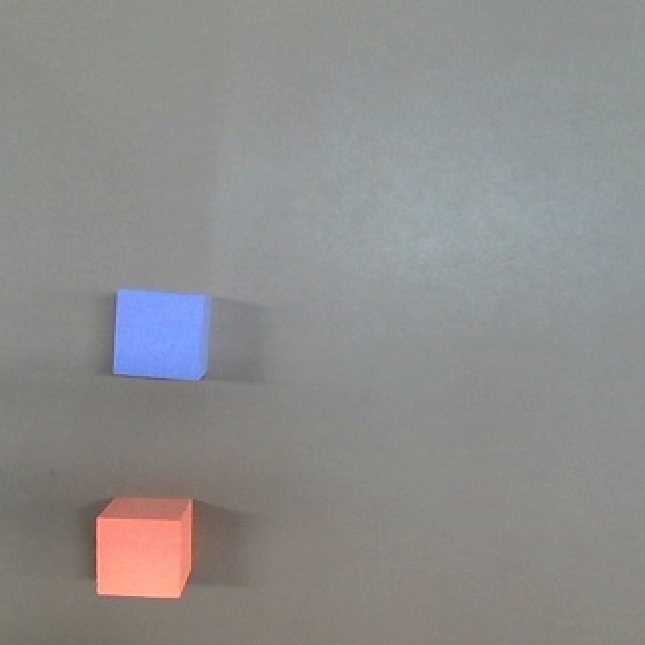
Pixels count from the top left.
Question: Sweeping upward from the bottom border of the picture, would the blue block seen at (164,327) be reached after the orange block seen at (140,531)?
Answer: yes

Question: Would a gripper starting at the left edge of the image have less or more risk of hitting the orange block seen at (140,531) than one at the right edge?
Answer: more

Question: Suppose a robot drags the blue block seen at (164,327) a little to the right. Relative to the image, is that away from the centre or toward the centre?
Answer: toward the centre

